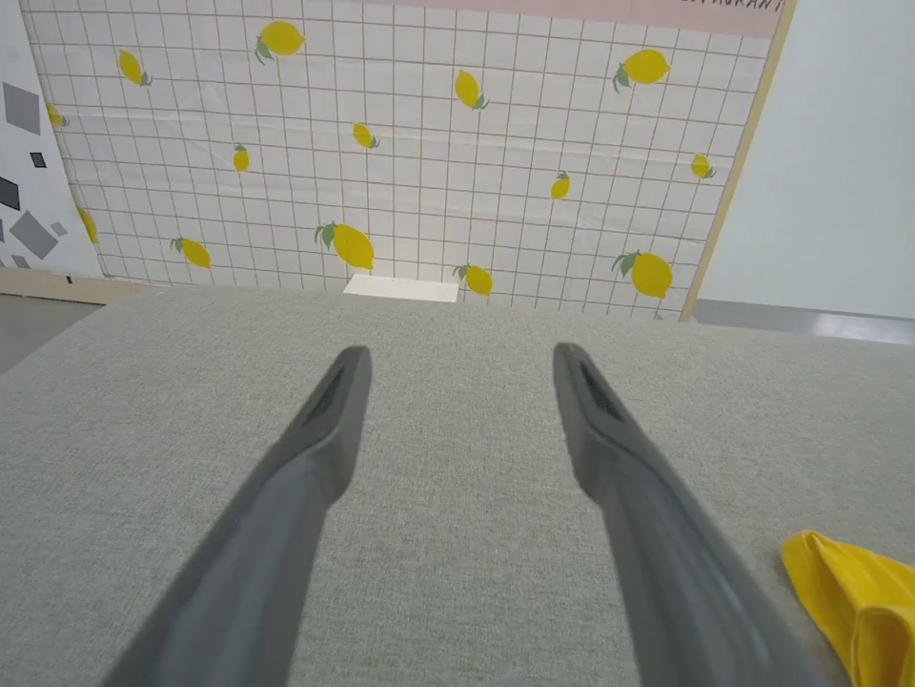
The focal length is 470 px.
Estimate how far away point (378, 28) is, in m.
0.73
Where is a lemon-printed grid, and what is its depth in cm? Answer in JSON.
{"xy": [159, 182], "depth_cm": 89.9}
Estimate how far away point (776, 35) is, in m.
0.69
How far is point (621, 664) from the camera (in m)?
0.17
